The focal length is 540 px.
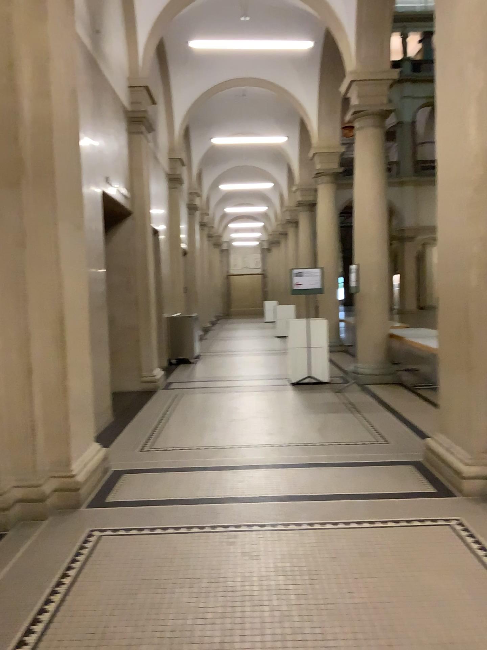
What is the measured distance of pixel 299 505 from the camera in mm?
3689

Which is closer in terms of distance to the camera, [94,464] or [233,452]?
[94,464]

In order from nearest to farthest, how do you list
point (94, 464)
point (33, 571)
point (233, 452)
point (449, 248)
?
point (33, 571)
point (449, 248)
point (94, 464)
point (233, 452)

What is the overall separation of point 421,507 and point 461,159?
2.42 m

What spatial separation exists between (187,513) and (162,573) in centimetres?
77

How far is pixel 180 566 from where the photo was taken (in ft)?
9.66

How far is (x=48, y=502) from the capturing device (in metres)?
3.70

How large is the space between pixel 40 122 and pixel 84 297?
49.9 inches

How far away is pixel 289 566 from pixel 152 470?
6.27ft

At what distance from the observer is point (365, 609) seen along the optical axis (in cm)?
251

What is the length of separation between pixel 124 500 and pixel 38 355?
1200mm

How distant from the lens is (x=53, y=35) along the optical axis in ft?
12.3

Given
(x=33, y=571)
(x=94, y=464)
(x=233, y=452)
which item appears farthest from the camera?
(x=233, y=452)

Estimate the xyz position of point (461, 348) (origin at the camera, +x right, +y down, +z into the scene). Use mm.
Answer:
(1598, 182, 3982)

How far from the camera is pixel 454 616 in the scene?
243 centimetres

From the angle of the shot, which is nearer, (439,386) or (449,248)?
(449,248)

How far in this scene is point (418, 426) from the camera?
4.84 metres

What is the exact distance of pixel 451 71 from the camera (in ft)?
12.6

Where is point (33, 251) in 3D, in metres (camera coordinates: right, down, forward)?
(-1.46, -0.50, 3.74)

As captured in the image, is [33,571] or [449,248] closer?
[33,571]

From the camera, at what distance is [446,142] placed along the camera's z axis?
387cm

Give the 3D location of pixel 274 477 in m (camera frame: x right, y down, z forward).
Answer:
(0.23, 1.21, 4.24)

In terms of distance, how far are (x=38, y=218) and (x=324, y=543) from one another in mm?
2841
